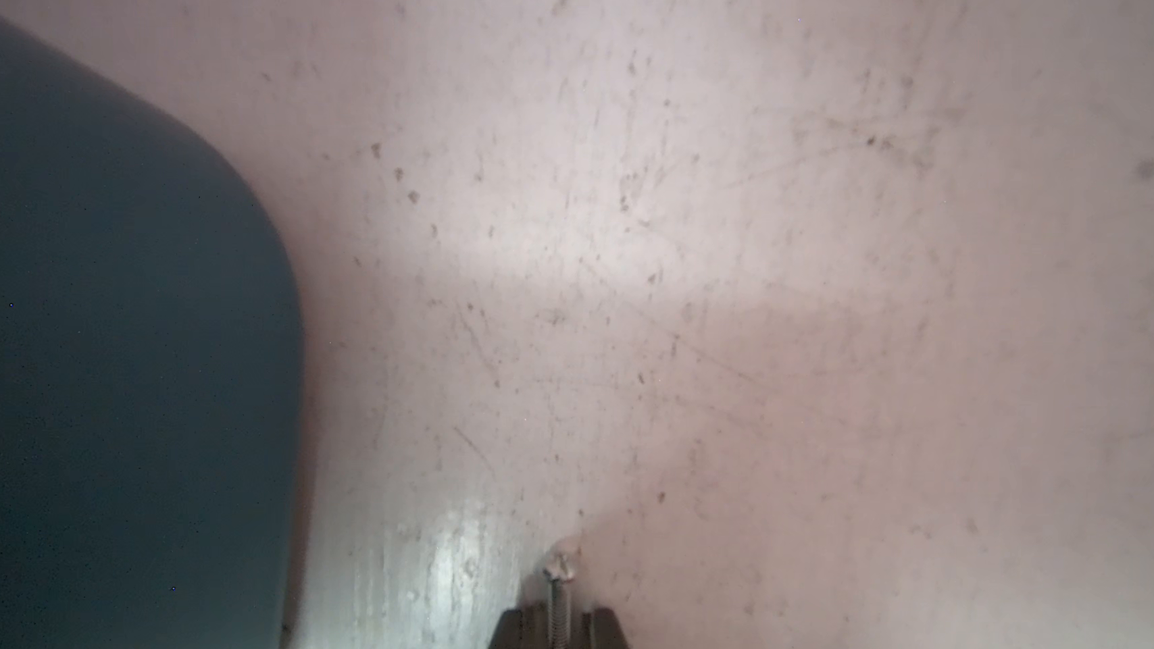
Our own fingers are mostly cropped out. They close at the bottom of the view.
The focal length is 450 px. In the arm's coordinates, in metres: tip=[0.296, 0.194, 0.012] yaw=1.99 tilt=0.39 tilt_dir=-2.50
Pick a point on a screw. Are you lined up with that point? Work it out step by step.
Screw: pixel (559, 574)
Spot straight below the gripper: (571, 637)
Gap right in the picture ≈ -0.003 m
Gap up in the picture ≈ 0.013 m
Picture right, in the arm's axes = (cos(yaw), sin(yaw)) = (cos(1.99), sin(1.99)) = (-0.407, 0.913)
Picture up, in the arm's axes = (-sin(yaw), cos(yaw)) = (-0.913, -0.407)
Move = gap right × picture right + gap up × picture up = -0.003 × (-0.407, 0.913) + 0.013 × (-0.913, -0.407) = (-0.011, -0.008) m
Target = tip + move = (0.296, 0.194) + (-0.011, -0.008) = (0.285, 0.186) m
Distance to move = √((-0.011)² + (-0.008)²) = 0.014 m
Lined up (within 0.02 m)? 0.014 < 0.02, so yes
